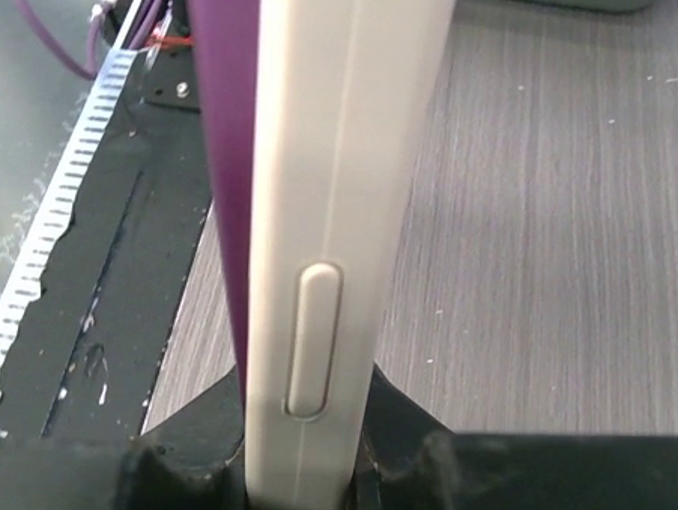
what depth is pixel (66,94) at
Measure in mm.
Roughly 482 millimeters.
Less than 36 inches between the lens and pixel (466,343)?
Yes.
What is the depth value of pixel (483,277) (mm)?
Pixel (483,277) sits about 403 millimeters away.
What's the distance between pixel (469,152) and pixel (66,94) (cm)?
I get 32.9 centimeters.
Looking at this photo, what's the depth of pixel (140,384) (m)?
0.375 meters from the camera.
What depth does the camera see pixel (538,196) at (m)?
It's roughly 0.430 meters from the lens.
